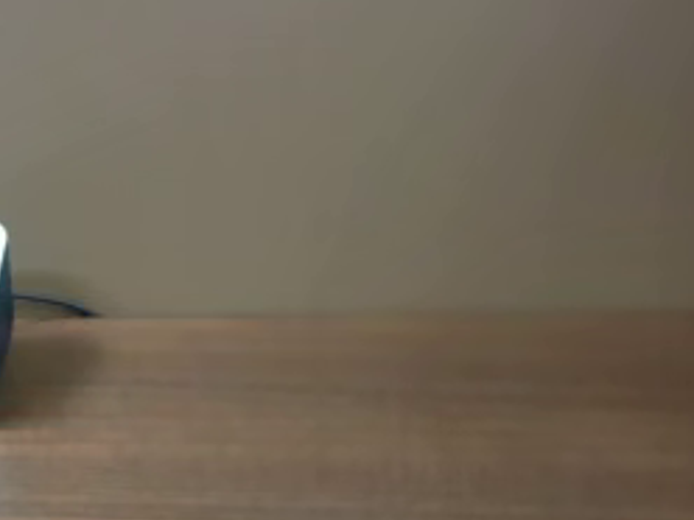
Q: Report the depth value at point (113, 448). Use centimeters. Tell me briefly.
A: Measured from the camera, point (113, 448) is 46.5 centimeters away.
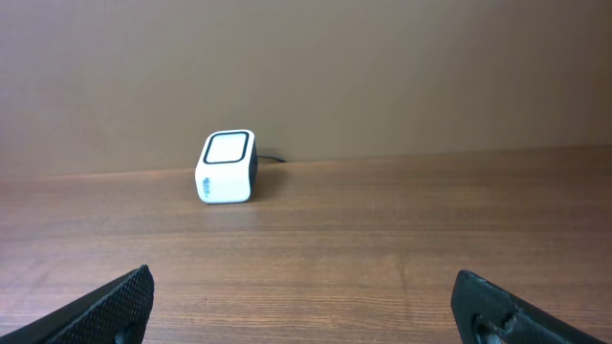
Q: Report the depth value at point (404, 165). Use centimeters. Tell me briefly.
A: Measured from the camera, point (404, 165) is 58.3 centimeters away.
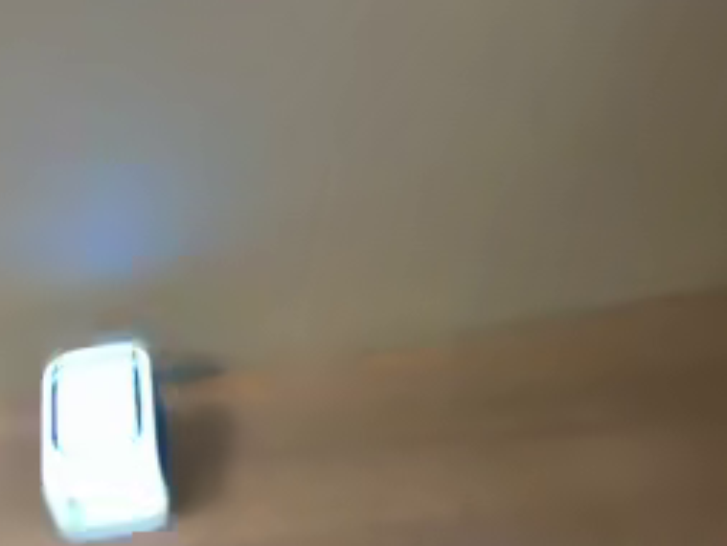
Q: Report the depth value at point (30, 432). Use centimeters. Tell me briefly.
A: Measured from the camera, point (30, 432) is 79.7 centimeters away.
